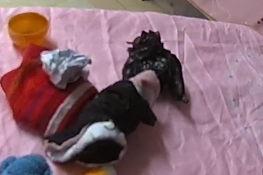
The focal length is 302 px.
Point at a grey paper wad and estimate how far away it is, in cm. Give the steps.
Pixel: (65, 64)
Edge pixels: (59, 49), (74, 81)
Size in the image = √((74 − 59)² + (81 − 49)²) = 35 px
Physical size ≈ 2.8 cm
Distance = focal length × physical size ÷ size in the image = 302 × 2.8 ÷ 35 = 24.2 cm
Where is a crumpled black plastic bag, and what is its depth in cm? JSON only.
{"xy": [155, 64], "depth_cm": 26.5}
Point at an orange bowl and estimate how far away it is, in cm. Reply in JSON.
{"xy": [28, 28], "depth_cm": 28.8}
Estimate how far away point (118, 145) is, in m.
0.205
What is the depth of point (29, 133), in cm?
22.7
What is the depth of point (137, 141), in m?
0.246
